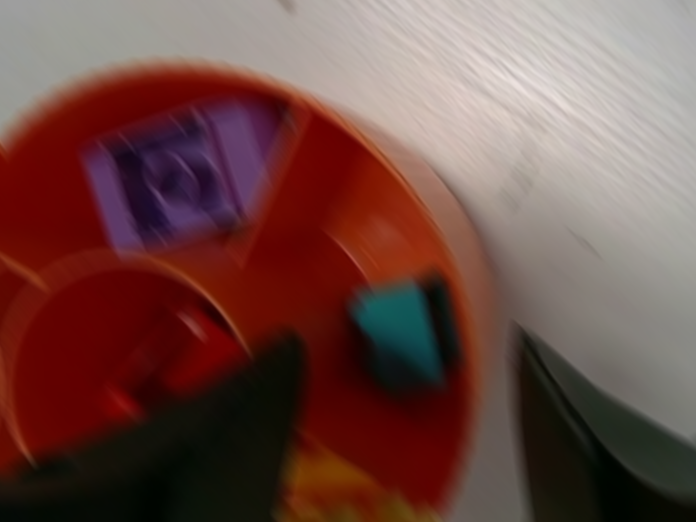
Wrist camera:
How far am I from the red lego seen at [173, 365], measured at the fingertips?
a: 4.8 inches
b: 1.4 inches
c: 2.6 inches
c: 2.6 inches

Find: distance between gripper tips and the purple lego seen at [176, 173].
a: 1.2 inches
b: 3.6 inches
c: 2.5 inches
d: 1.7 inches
b: 3.6 inches

